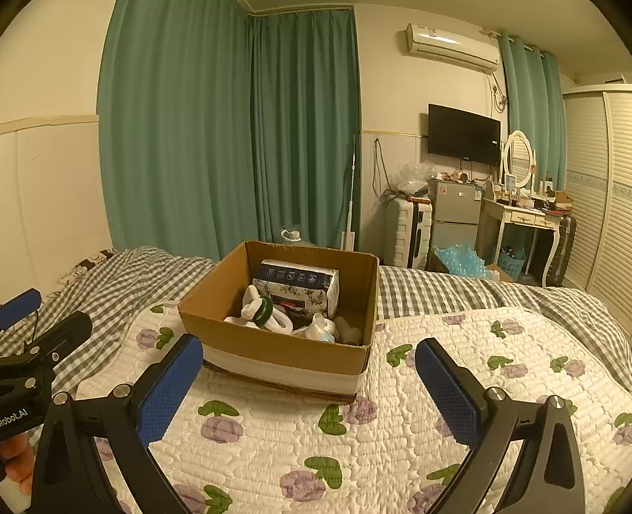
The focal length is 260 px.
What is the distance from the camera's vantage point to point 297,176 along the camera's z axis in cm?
215.8

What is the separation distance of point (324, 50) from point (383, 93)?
66.2 centimetres

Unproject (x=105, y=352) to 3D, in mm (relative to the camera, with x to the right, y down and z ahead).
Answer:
(-329, 148, 280)

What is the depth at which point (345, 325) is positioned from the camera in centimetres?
37.1

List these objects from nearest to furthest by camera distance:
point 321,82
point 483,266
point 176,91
point 176,91, point 483,266, point 321,82

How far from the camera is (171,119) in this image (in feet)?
3.18

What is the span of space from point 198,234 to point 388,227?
1401 millimetres

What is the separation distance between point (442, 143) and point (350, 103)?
2.743ft

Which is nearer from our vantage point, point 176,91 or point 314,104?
point 176,91

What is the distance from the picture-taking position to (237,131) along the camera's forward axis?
1.72m

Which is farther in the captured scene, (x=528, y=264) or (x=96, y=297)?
(x=528, y=264)

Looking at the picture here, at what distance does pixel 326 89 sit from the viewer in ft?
6.12

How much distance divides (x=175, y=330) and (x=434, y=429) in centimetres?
39.7

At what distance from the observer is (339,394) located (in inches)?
10.67

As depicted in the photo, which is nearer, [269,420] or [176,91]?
[269,420]

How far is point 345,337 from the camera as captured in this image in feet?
1.13

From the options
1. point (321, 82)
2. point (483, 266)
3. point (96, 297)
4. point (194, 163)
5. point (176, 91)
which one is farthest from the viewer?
point (321, 82)

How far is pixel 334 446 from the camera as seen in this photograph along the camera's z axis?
0.746 feet

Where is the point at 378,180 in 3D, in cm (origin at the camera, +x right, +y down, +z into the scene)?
(52.4, -64.4, 204.3)

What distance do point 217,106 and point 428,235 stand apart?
169.3cm

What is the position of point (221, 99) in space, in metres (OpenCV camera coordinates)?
(-0.621, -1.055, 1.399)

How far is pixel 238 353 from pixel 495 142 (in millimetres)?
2464

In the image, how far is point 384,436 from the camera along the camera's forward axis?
23.0cm
